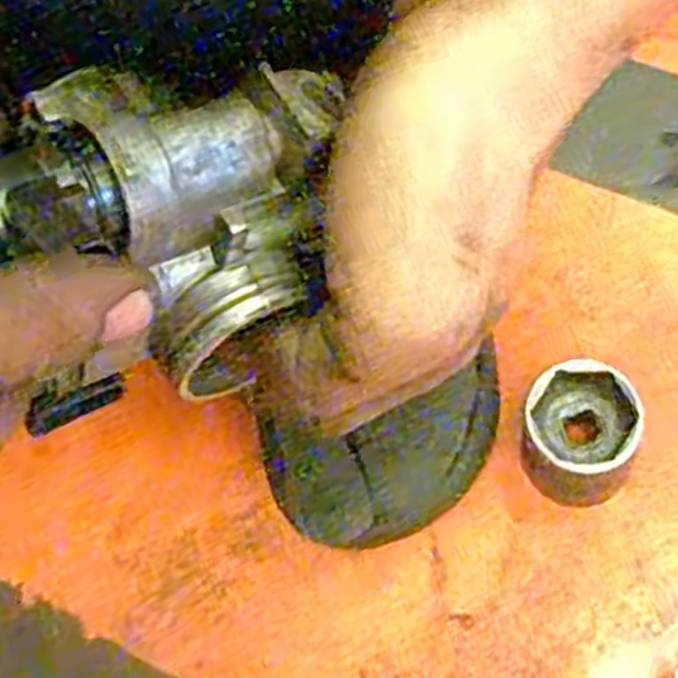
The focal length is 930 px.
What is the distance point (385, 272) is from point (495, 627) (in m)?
0.281

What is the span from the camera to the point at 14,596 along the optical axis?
45.1cm

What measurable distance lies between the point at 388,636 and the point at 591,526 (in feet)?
0.330

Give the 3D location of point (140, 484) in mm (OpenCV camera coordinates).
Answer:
(-88, 65, 464)

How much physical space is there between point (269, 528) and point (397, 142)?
30.3cm

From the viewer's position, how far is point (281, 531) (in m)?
0.444

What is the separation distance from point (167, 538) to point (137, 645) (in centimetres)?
4.4

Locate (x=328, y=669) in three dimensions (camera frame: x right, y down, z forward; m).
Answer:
(-0.001, 0.136, 0.415)

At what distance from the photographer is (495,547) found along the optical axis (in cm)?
42.7

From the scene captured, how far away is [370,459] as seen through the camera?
409 mm

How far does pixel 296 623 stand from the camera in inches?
16.76

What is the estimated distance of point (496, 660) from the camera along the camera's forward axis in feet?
1.332

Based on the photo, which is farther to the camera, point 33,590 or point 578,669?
point 33,590

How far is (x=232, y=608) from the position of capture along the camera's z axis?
43.3 cm

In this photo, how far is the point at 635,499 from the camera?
1.406 feet

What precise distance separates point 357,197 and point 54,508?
33.6cm

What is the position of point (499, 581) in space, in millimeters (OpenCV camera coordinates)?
(72, 105, 420)

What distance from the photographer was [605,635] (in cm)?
40.0

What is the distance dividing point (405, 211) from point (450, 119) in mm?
19
